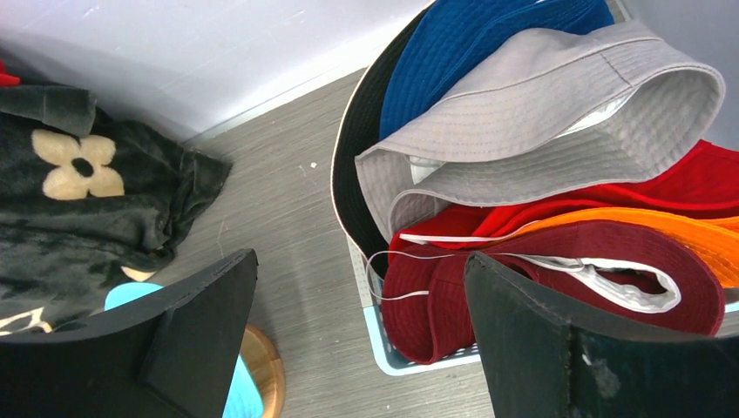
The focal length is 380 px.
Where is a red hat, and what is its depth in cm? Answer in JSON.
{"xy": [694, 317], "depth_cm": 24.5}
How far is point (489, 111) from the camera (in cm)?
26.8
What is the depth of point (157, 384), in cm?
8.0
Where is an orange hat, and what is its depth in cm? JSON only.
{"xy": [709, 235], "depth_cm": 22.0}
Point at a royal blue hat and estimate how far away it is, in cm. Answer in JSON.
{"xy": [465, 28], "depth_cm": 29.8}
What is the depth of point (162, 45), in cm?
42.6
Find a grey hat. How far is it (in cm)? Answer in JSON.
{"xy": [578, 112], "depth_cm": 22.1}
